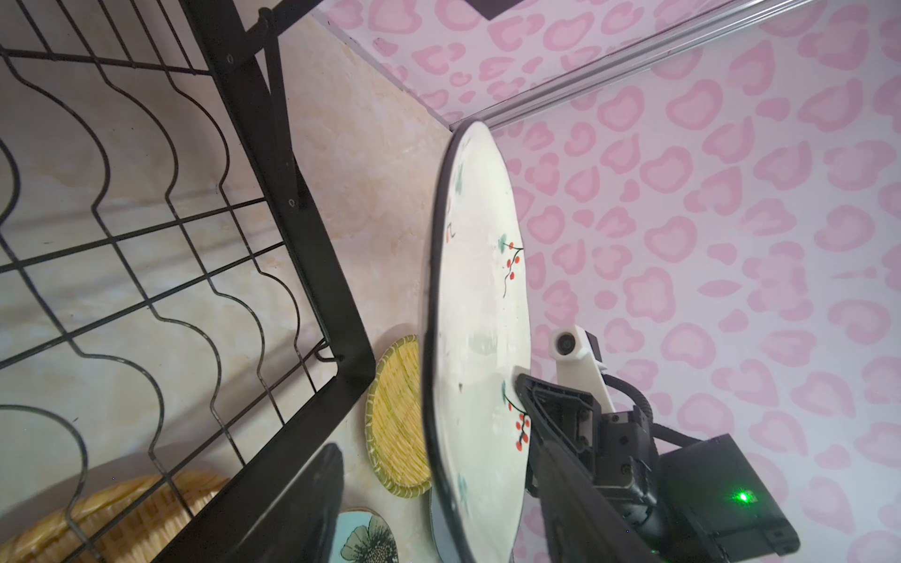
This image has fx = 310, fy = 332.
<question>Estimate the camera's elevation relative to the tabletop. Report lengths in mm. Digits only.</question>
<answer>263</answer>
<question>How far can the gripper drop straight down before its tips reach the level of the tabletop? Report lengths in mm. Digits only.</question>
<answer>211</answer>
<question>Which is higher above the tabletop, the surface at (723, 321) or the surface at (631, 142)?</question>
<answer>surface at (723, 321)</answer>
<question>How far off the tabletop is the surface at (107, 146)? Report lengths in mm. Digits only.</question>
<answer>0</answer>
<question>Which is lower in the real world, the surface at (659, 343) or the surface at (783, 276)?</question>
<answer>surface at (659, 343)</answer>
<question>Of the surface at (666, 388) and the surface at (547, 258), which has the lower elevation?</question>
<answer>surface at (547, 258)</answer>
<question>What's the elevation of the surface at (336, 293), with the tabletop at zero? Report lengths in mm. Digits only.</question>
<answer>52</answer>
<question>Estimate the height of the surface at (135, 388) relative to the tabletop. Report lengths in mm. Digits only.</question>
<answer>0</answer>
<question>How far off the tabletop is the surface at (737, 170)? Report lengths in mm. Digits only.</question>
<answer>447</answer>
